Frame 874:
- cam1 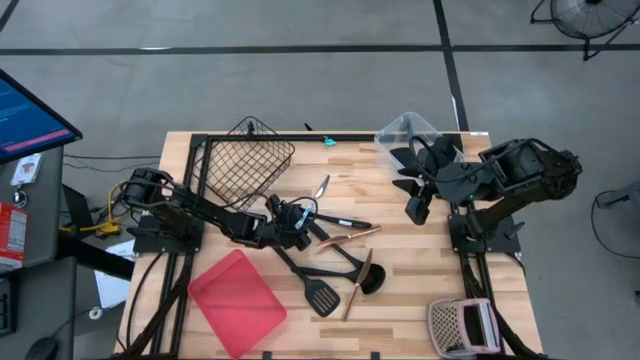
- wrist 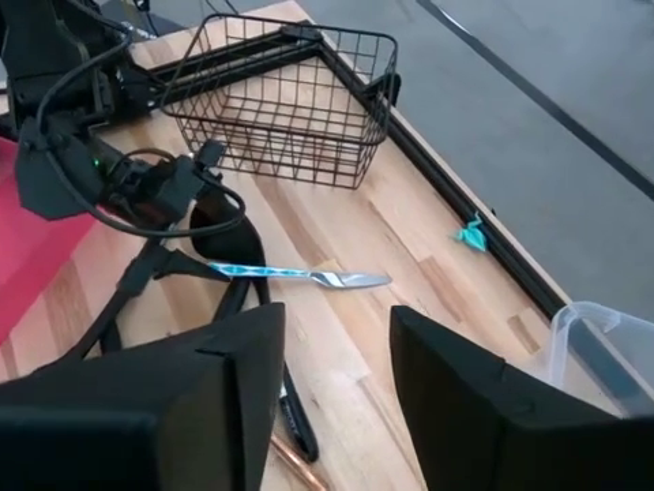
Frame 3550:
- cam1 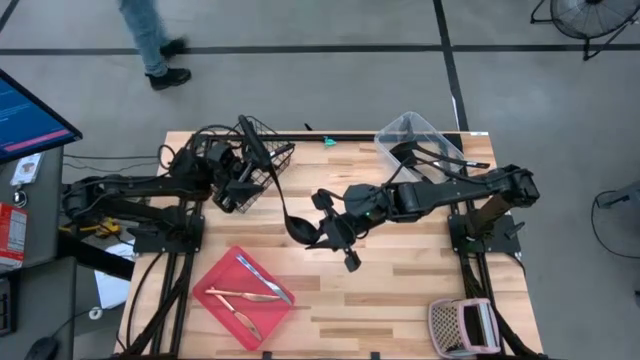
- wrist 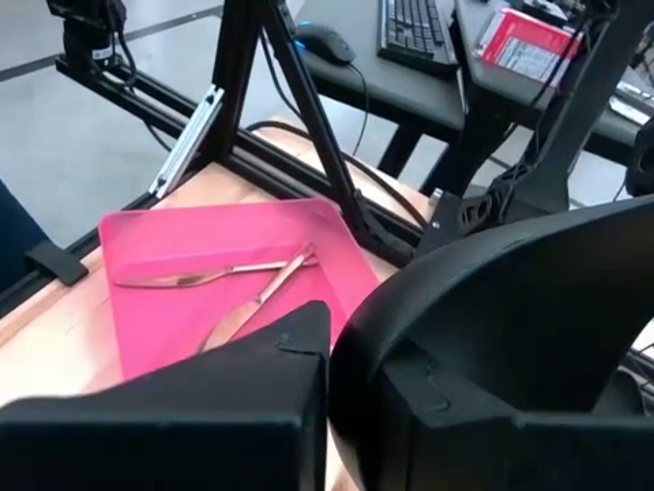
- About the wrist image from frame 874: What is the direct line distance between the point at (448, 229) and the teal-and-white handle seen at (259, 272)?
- Roughly 26.9 centimeters.
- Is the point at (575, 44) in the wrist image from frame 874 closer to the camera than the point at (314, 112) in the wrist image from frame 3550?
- No.
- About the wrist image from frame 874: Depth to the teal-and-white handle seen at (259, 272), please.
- Roughly 53.8 centimeters.
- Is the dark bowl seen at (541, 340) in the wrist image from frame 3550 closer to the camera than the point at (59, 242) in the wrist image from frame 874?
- Yes.
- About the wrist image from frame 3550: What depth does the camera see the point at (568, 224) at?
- Roughly 11.3 centimeters.
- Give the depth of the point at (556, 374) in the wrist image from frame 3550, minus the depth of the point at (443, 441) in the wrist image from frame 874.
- 6.2 centimeters.
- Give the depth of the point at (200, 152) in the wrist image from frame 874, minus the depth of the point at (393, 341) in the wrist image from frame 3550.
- 37.9 centimeters.
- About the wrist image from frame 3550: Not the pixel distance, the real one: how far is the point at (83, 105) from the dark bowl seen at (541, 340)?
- Roughly 225.2 centimeters.
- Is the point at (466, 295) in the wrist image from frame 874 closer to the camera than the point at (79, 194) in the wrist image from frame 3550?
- Yes.
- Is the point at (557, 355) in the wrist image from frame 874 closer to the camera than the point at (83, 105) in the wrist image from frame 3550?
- Yes.
